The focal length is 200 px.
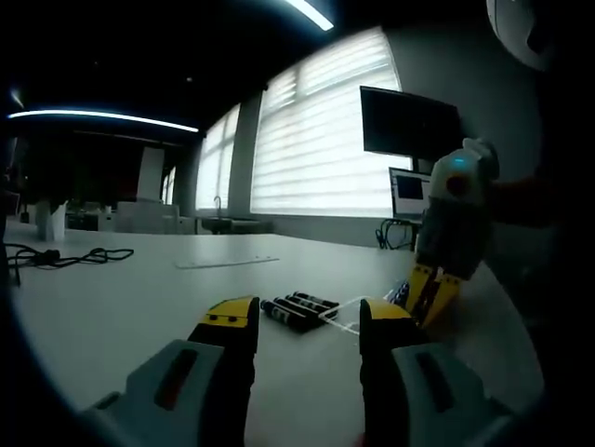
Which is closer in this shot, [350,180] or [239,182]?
[350,180]

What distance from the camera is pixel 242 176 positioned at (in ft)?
8.350

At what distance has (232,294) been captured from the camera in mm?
303

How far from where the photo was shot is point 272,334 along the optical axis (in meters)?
0.191

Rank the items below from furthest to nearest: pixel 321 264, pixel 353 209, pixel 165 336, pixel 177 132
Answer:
pixel 177 132 > pixel 353 209 > pixel 321 264 > pixel 165 336

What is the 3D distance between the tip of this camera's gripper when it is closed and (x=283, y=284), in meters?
0.277

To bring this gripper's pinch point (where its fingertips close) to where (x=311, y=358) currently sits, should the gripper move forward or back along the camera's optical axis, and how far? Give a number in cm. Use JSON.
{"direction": "forward", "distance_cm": 2.6}

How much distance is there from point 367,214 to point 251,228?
124.6 centimetres

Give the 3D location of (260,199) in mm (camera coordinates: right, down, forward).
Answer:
(-499, -213, 2227)

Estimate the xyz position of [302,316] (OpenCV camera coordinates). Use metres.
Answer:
(-0.002, 0.113, 0.207)

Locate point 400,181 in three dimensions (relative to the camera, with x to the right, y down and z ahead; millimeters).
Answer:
(491, -189, 907)

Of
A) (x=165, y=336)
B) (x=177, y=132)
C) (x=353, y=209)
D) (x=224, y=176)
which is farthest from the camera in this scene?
(x=177, y=132)

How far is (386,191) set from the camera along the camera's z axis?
127.6cm

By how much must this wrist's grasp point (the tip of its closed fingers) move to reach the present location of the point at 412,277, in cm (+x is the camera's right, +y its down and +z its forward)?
(11.2, 1.0, 4.6)

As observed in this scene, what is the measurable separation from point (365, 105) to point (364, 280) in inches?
36.20

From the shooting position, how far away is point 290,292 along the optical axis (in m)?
0.337

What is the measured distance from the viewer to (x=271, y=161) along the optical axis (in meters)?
2.133

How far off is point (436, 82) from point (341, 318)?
1.561m

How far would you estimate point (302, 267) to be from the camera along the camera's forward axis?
21.29 inches

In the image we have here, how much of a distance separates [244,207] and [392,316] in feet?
8.277

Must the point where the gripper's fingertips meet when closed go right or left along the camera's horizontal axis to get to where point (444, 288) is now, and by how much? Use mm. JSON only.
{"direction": "right", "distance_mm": 134}

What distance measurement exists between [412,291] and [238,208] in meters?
2.613

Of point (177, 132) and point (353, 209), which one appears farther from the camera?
point (177, 132)

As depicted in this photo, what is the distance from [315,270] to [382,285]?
19.8 cm

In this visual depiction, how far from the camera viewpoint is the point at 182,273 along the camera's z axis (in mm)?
383

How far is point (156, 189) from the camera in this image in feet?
13.242

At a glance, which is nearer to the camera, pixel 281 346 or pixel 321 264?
pixel 281 346
